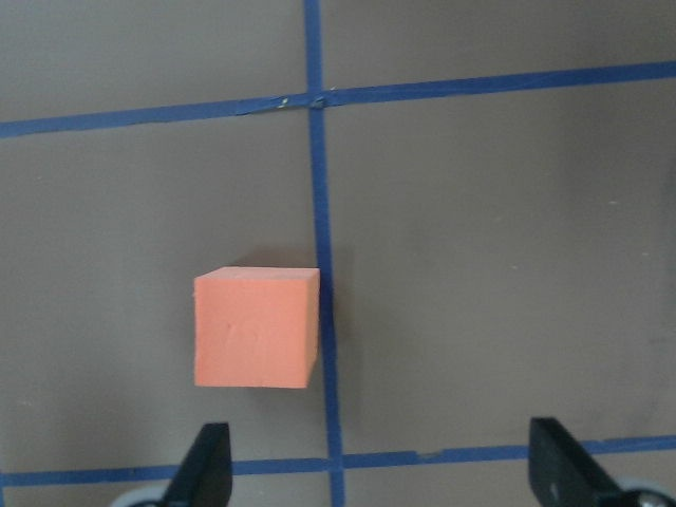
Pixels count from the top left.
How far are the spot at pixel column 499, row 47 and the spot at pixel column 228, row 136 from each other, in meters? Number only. 0.178
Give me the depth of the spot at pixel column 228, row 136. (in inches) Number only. 12.4
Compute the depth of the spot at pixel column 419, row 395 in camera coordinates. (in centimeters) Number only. 32.4
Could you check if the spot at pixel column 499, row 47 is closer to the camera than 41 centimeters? Yes
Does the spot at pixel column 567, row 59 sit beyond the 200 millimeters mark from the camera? Yes
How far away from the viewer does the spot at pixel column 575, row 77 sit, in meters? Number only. 0.302
